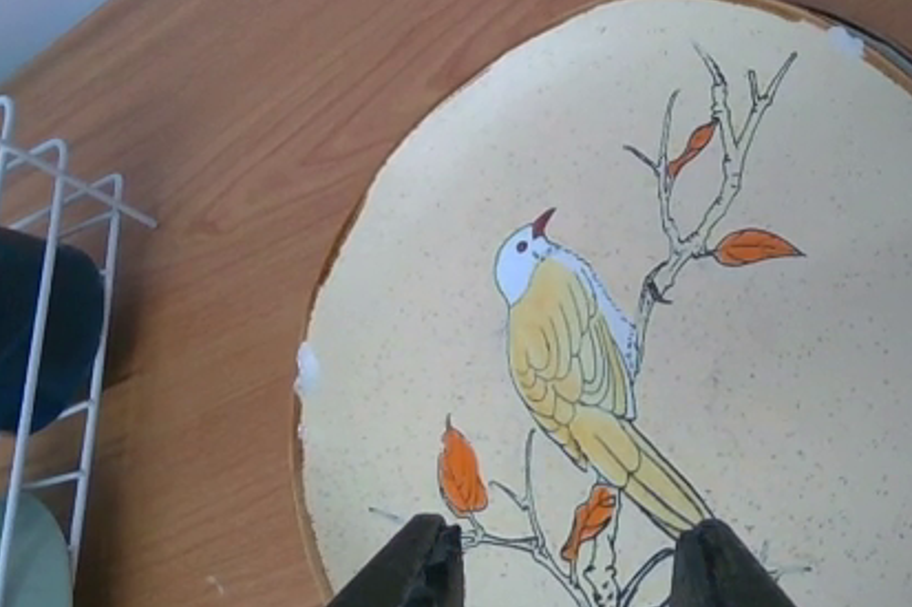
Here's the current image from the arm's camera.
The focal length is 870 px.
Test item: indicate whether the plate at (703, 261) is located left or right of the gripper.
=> right
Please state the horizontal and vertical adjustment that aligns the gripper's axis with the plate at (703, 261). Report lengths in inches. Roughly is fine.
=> right by 1, then down by 1
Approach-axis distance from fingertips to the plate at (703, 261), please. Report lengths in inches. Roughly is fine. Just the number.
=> 5
